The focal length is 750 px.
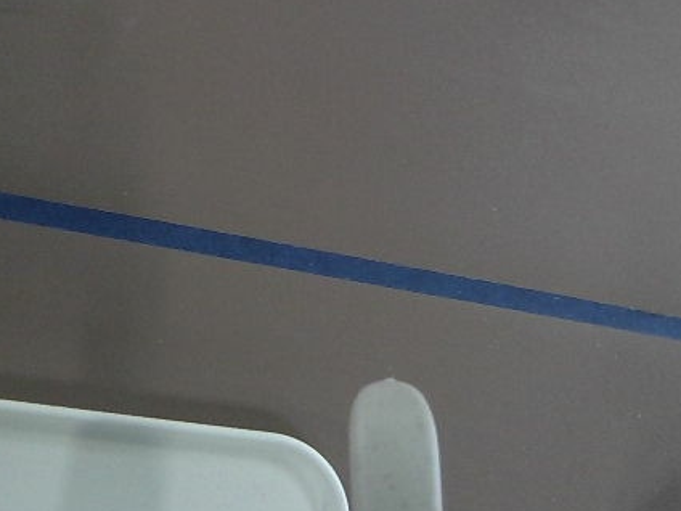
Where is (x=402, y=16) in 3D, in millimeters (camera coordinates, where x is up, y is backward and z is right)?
(103, -320, 27)

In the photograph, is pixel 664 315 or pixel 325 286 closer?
pixel 325 286

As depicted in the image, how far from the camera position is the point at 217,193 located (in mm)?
295

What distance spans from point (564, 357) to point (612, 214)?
6.7 cm

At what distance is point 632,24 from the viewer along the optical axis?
34.2 cm

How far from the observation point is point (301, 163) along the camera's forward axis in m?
0.303

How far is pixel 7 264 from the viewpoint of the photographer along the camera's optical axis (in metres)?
0.276

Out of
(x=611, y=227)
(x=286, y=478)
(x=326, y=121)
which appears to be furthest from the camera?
(x=611, y=227)

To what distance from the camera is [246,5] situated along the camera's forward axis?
30.6 cm

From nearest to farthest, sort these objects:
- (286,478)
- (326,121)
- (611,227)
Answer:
(286,478)
(326,121)
(611,227)

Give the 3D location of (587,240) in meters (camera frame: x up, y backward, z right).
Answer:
(0.007, -0.324, 0.107)

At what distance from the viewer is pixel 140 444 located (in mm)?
276

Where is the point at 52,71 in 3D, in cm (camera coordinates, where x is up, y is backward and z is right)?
(7.1, -28.8, -11.1)

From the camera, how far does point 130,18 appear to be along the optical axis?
29.6 centimetres

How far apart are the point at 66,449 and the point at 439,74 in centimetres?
21.0

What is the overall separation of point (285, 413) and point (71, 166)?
4.92 inches

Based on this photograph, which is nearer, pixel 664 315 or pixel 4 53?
pixel 4 53

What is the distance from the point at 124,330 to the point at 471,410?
0.141 m

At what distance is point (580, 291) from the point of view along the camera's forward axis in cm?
32.1

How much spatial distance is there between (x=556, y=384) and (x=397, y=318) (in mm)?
74

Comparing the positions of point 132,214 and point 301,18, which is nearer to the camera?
point 132,214

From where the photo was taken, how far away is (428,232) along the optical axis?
1.018 feet

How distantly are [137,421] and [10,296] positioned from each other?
66mm
